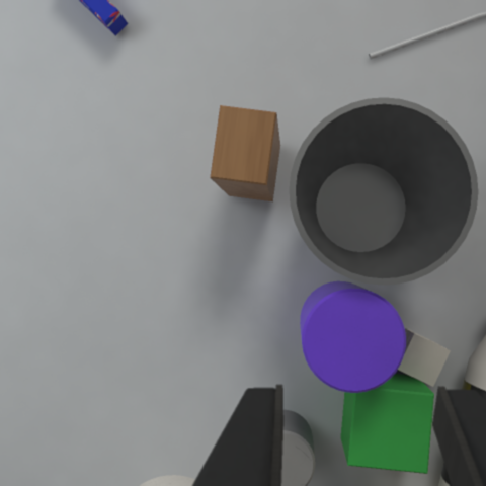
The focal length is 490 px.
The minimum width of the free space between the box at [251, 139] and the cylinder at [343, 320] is 0.061 metres.
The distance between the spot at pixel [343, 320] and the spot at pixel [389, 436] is 0.078 metres.
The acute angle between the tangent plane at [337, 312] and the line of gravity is 90°.
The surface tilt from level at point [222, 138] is 1°.
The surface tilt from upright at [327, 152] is 10°.
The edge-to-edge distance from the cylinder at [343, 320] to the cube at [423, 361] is 0.014 metres.
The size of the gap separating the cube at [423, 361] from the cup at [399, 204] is 0.045 metres.
